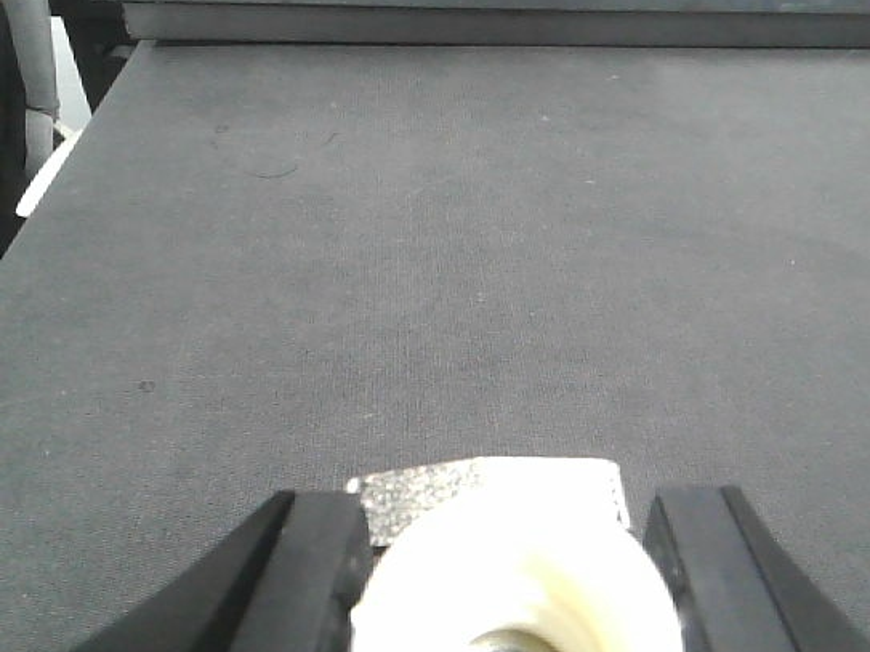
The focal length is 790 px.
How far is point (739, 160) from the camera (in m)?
0.708
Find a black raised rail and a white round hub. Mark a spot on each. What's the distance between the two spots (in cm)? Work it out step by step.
Black raised rail: at (547, 28), depth ≈ 86.3 cm
White round hub: at (513, 623), depth ≈ 10.7 cm
Offset across the image ≈ 35.6 cm
Depth offset = 86.3 - 10.7 = 75.6 cm
Straight-line distance = √(offset across the image² + depth offset²) = √(35.6² + 75.6²) = 83.6 cm
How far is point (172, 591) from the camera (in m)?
0.089
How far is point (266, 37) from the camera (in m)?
0.833
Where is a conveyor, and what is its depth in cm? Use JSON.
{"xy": [513, 253], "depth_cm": 58.3}
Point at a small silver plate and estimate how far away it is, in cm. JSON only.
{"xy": [401, 495], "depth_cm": 14.8}
